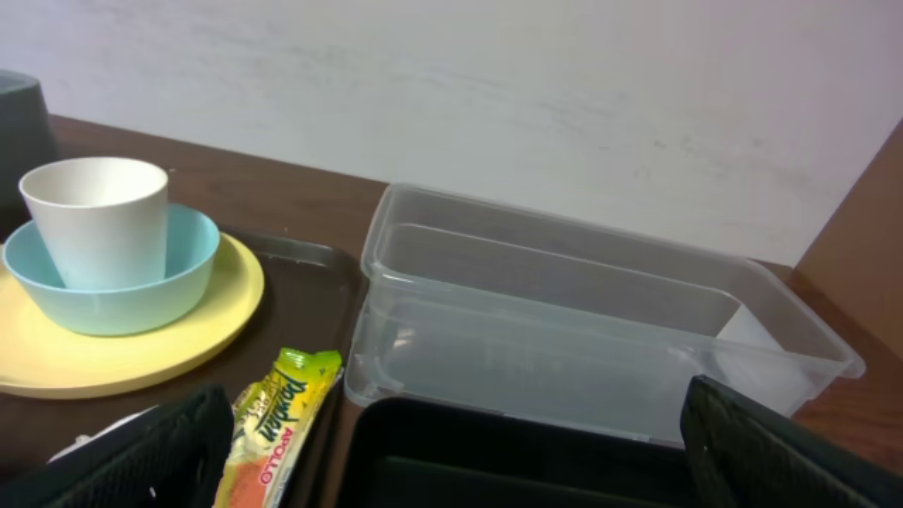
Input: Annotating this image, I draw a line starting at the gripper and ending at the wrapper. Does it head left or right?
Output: Left.
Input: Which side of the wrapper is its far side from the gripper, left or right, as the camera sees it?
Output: Left.
